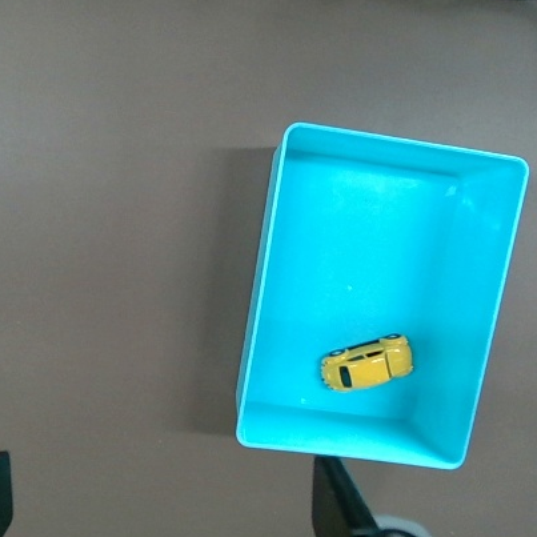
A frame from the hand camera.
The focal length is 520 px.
[request] Is the yellow beetle car at (367,364) too wide to fit in a gripper that opens to 20 mm? Answer in JSON.
[reply] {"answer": true}
[request] Move the turquoise bin at (388,231), not the camera: which way, horizontally, gets it centred in the image? Answer in JSON.
[reply] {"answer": "left"}
[request] Picture-wise, does getting the yellow beetle car at (367,364) to the turquoise bin at (388,231) require moving it down or up? Answer in JSON.
[reply] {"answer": "up"}
[request] Is it left or right that the yellow beetle car at (367,364) needs to move in order to be horizontally centred in the image? Answer in JSON.
[reply] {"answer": "left"}
